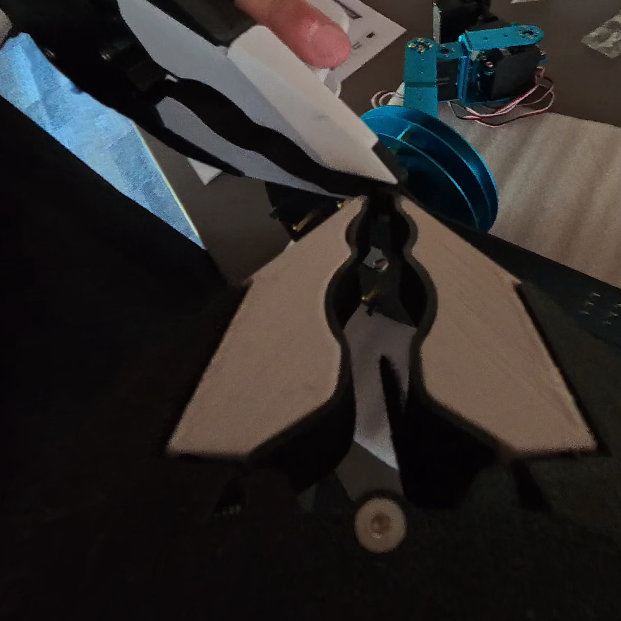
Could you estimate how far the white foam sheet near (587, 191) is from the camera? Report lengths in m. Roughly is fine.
It's 0.30 m away.
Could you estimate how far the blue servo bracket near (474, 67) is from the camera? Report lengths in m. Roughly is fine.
It's 0.34 m away.
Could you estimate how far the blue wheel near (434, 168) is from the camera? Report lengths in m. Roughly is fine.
It's 0.23 m away.
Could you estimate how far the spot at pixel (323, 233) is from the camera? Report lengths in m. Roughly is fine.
It's 0.11 m away.
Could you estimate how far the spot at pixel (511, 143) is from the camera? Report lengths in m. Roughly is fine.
It's 0.34 m away.
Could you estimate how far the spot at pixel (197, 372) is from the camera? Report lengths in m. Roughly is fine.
It's 0.08 m away.
